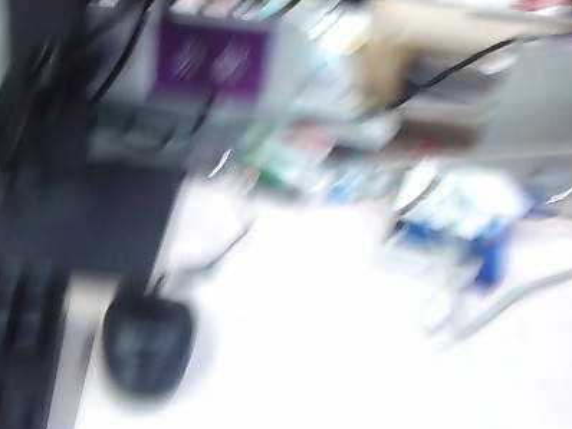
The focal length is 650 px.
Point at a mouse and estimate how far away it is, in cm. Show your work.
Location: (148, 327)
Opposite edges: (102, 333), (189, 355)
Apparent size = √((189 − 102)² + (355 − 333)²) = 90 px
Physical size ≈ 5.8 cm
Depth = focal length × physical size / apparent size = 650 × 5.8 / 90 = 41.9 cm
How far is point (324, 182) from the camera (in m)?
0.637
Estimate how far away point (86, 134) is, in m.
0.598
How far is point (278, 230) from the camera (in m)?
0.601
